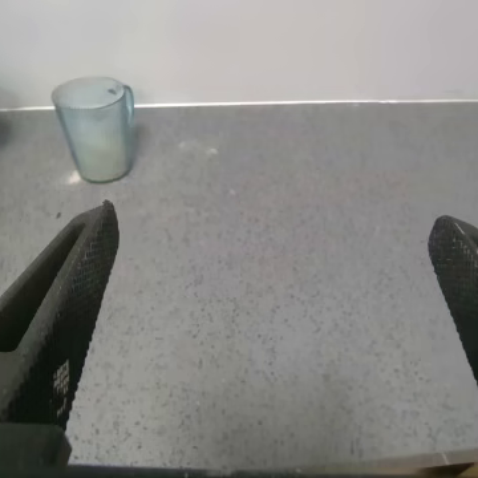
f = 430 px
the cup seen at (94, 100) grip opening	8 centimeters
